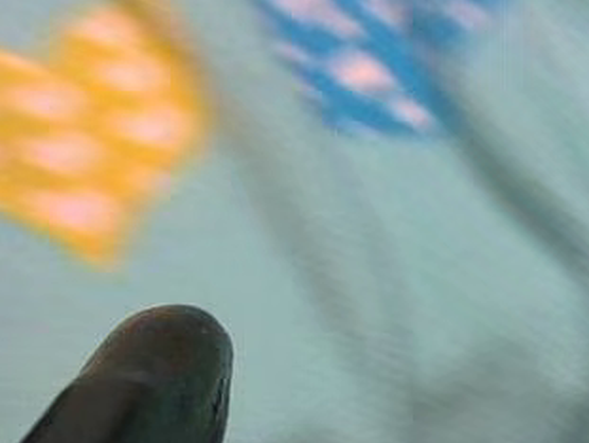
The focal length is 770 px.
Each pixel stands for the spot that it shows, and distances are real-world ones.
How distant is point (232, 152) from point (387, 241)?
6.0 cm

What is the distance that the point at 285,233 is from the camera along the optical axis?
21.9 cm

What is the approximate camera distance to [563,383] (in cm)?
19.6

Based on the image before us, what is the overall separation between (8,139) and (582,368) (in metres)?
0.190

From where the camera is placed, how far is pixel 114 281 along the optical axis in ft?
0.715

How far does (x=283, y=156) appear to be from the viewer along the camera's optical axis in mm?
239

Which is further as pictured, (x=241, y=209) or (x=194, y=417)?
(x=241, y=209)

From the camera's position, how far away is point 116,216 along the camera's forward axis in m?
0.233

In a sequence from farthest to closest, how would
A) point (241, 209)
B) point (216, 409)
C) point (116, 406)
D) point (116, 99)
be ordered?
point (116, 99), point (241, 209), point (216, 409), point (116, 406)

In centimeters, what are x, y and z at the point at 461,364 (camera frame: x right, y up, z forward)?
(4.4, -3.8, 19.6)

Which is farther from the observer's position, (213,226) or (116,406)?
(213,226)

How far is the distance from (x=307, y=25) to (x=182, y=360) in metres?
0.211

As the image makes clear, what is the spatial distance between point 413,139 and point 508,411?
8.7 centimetres

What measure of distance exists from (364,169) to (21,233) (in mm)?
99

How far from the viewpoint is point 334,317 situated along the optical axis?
20.2cm

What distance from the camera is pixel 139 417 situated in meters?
0.075

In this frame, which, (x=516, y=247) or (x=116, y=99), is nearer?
(x=516, y=247)

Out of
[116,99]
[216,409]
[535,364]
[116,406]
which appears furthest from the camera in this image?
[116,99]

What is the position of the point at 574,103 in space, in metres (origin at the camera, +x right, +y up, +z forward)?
(0.085, 0.036, 0.227)

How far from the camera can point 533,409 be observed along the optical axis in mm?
196

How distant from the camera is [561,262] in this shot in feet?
0.648

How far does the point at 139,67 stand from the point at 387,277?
0.125 m

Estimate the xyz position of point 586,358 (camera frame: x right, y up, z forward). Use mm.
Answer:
(79, -37, 196)
